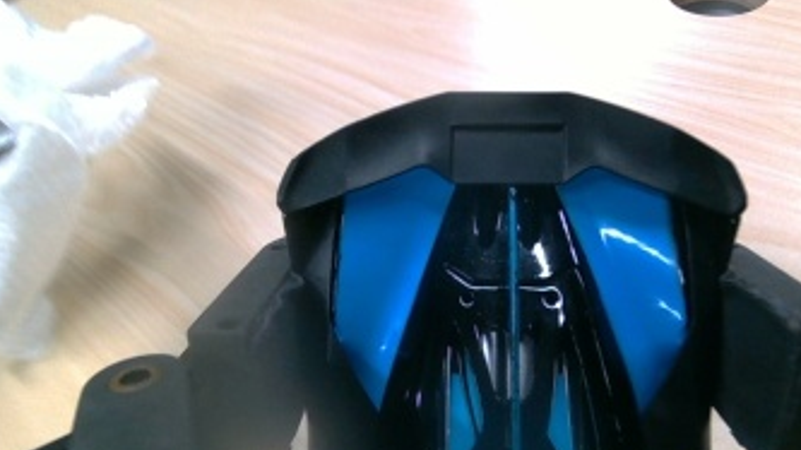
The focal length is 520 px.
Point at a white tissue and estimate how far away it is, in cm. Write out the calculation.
Location: (34, 70)
Endpoints: (48, 30), (48, 347)
Span in pixels = 347 - 30 = 317 px
Physical span ≈ 12.5 cm
Distance = focal length · physical span / span in pixels = 520 · 12.5 / 317 = 20.5 cm
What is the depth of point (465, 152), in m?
0.07
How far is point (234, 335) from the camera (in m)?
0.06
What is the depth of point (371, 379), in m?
0.08
